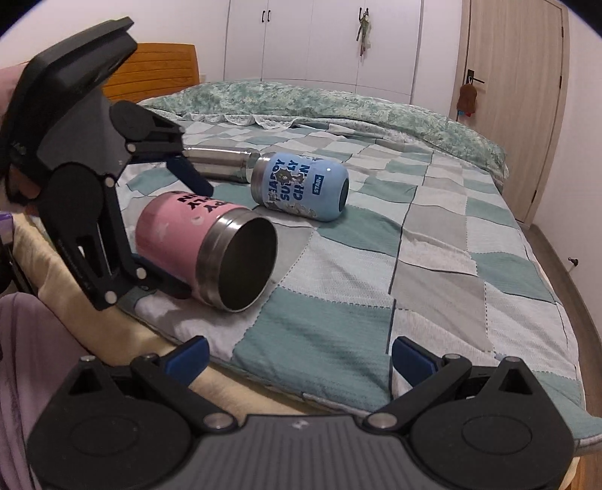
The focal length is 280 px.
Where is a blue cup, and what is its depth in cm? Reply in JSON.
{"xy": [301, 186], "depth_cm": 32.7}
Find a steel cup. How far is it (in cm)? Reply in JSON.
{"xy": [222, 163], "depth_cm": 44.9}
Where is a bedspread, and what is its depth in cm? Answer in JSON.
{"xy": [432, 245], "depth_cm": 32.4}
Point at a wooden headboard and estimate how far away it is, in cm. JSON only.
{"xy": [158, 71], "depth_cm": 141.4}
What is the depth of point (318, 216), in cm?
34.3
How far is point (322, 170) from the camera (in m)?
0.322
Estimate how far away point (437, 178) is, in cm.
56.0
